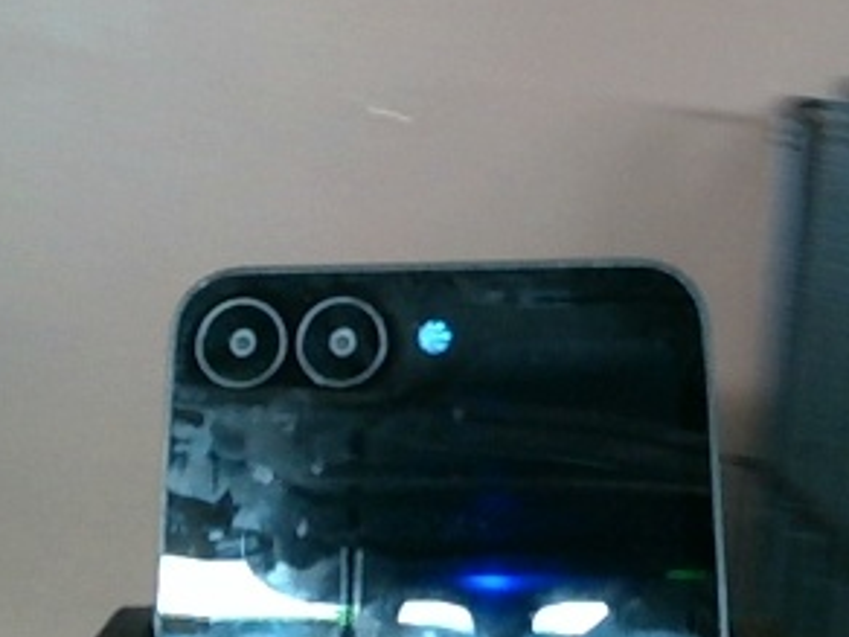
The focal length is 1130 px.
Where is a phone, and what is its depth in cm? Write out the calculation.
Position in the image: (443, 629)
Endpoints: (158, 603), (722, 592)
Size in the image = sqrt((722 - 158)^2 + (603 - 592)^2) = 564 px
Actual size ≈ 7.3 cm
Depth = focal length * actual size / size in the image = 1130 * 7.3 / 564 = 14.6 cm
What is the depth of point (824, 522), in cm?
33.8
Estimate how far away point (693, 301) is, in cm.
15.1
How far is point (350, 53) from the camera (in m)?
0.40
